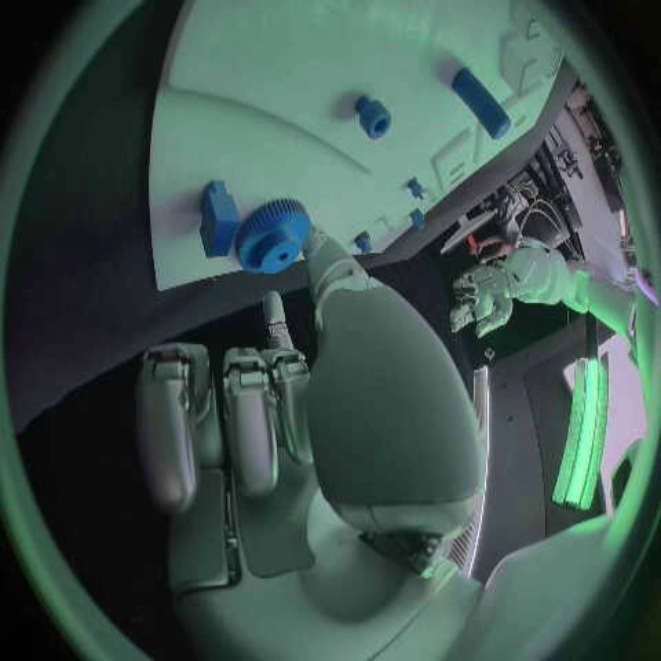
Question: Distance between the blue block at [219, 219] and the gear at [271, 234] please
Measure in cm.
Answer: 5.2

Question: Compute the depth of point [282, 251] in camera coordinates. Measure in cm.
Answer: 12.6

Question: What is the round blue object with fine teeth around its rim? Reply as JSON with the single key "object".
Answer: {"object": "gear"}

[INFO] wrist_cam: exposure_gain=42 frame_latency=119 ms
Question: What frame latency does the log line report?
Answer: The log line reports a frame latency of 119 ms.

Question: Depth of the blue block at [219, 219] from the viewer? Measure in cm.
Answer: 6.6

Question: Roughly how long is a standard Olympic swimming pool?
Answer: A standard Olympic swimming pool is 50 metres long.

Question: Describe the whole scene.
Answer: A robotic hand reaches toward a pale board holding several blue parts, including a toothed wheel, a block and a cylinder. Another robotic hand is visible on the right, near a cluttered surface with cables. The view is round with dark corners and has a greenish tint.

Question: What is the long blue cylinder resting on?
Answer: The long blue cylinder is resting on a pale board.

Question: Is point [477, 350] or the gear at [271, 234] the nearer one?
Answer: gear at [271, 234]

